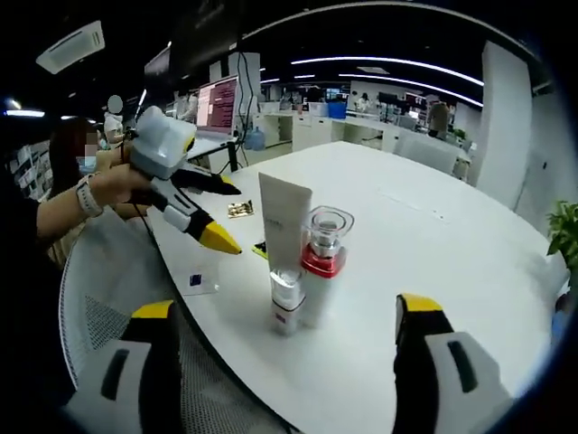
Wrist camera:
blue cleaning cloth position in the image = no blue cleaning cloth in view
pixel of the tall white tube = [284, 217]
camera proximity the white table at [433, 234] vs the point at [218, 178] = the point at [218, 178]
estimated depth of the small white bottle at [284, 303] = 6.5 inches
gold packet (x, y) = [240, 210]
